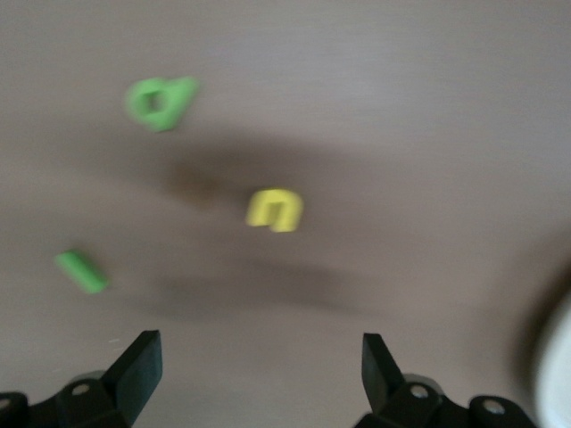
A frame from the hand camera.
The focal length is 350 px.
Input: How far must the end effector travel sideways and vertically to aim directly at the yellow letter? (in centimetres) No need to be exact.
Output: right by 0, up by 6
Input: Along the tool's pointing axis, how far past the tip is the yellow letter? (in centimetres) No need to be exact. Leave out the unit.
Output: 5
